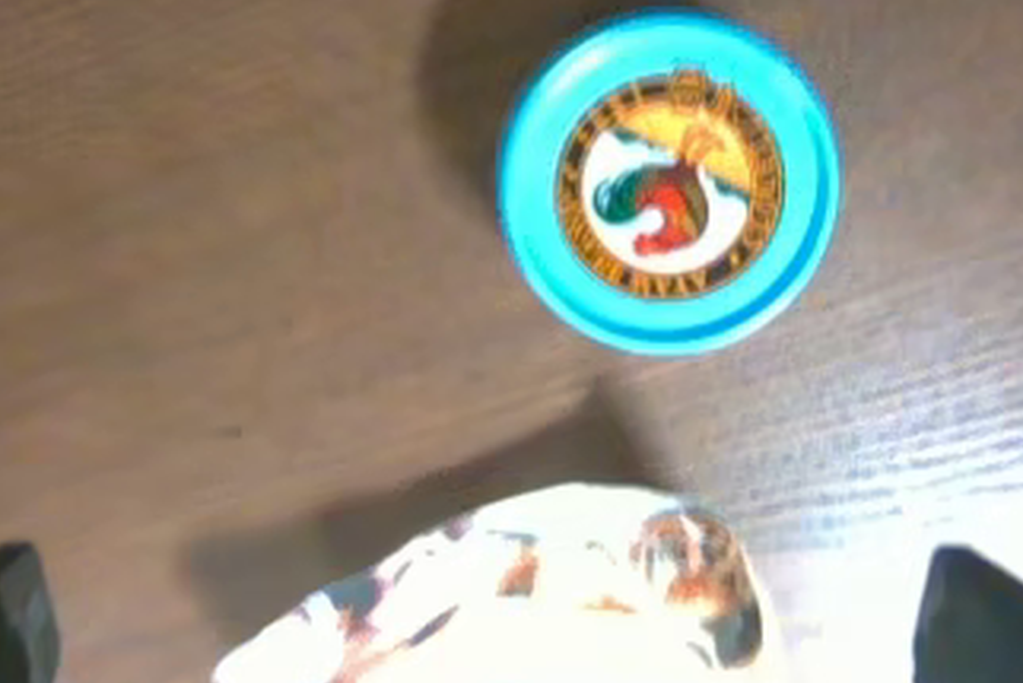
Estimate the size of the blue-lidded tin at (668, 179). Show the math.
Actual size ≈ 7.4 cm
Edges: (668, 11), (668, 354)
Apparent size = 354 - 11 = 343 px
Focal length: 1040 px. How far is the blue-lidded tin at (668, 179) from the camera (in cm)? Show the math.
Distance = focal length · actual size / apparent size = 1040 · 7.4 / 343 = 22.4 cm
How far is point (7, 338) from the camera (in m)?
0.27
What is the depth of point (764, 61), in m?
0.22
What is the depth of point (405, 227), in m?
0.26
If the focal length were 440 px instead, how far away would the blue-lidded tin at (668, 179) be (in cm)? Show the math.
Distance = focal length · actual size / apparent size = 440 · 7.4 / 343 = 9.5 cm
